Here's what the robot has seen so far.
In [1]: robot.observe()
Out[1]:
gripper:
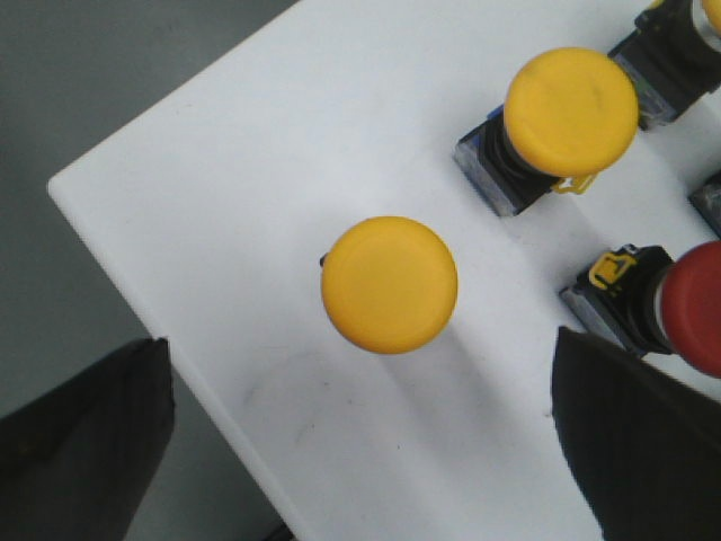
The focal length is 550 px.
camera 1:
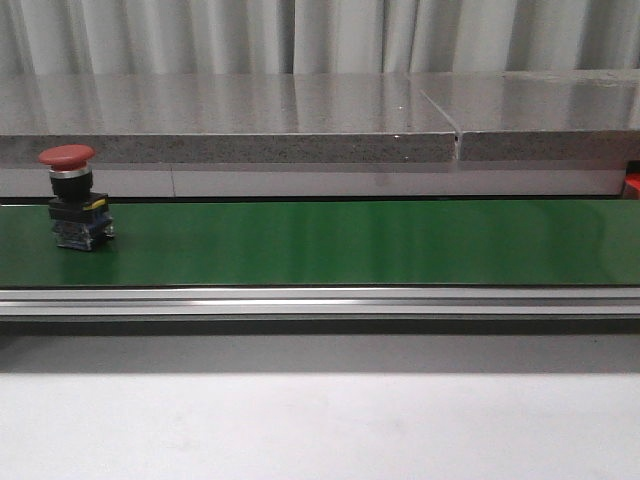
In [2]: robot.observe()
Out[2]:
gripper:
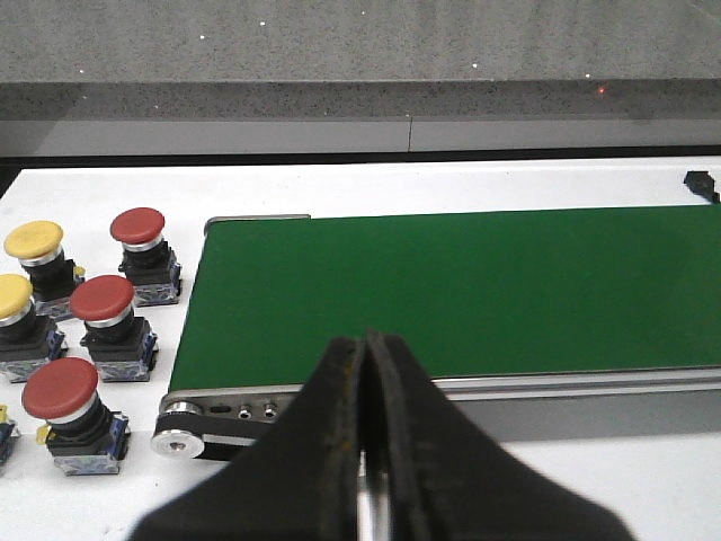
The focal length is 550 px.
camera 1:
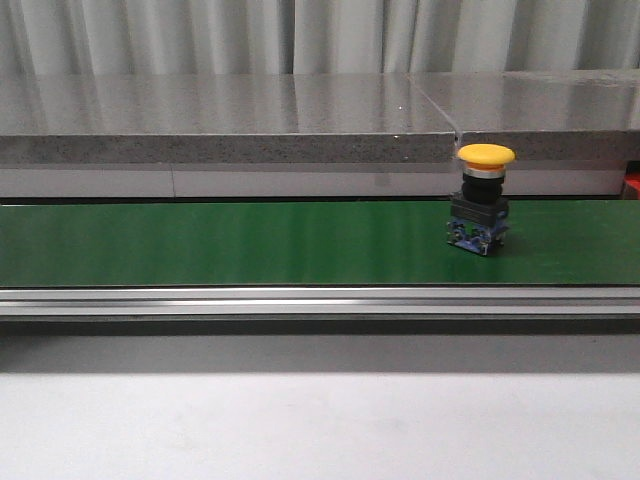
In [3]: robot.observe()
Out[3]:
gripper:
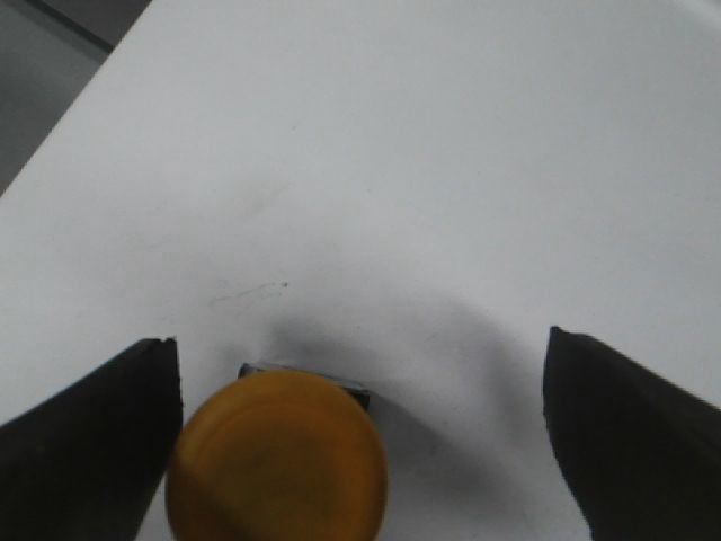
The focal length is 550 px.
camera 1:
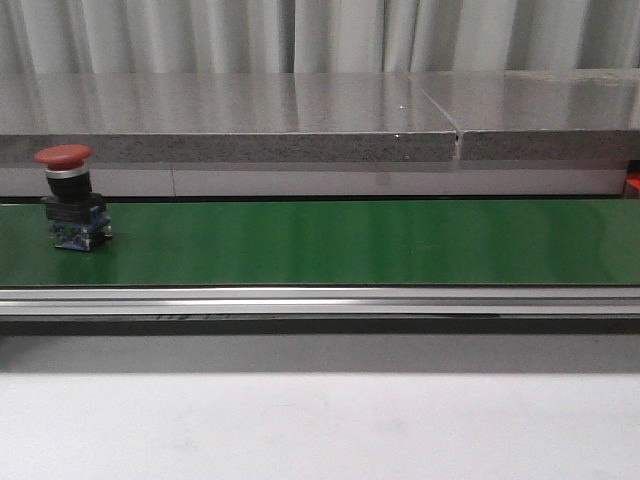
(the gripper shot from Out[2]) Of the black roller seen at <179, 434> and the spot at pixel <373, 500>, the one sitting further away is the black roller seen at <179, 434>.
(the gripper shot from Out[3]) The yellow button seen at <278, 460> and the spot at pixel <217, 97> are 13.0 cm apart.
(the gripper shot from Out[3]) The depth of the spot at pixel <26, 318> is 17.0 cm.
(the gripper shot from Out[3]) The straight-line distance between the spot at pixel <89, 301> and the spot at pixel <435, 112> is 12.8 cm.
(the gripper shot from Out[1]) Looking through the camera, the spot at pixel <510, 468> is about 21.9 cm away.
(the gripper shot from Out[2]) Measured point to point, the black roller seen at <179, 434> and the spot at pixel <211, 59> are 41.0 cm apart.
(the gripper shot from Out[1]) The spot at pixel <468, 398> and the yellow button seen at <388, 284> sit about 9.4 cm from each other.
